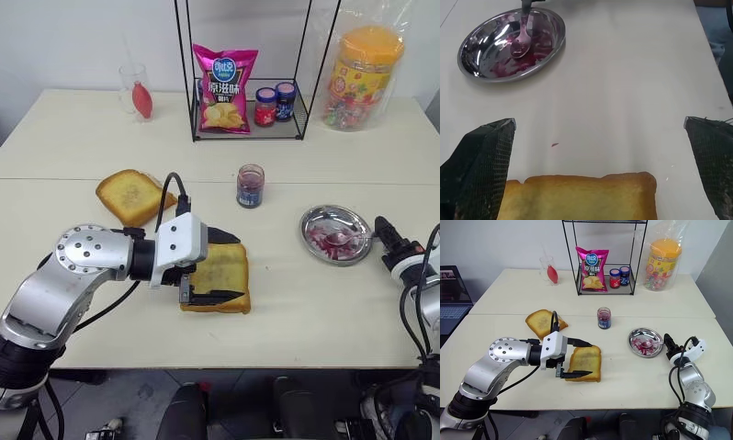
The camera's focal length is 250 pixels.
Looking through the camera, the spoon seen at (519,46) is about 33.3 centimetres away.
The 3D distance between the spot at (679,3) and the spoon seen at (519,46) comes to 23.0 centimetres.
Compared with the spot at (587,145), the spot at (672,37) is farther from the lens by 7.0 centimetres.
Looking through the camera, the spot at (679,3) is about 34.7 centimetres away.
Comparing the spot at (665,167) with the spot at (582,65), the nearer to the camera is the spot at (665,167).
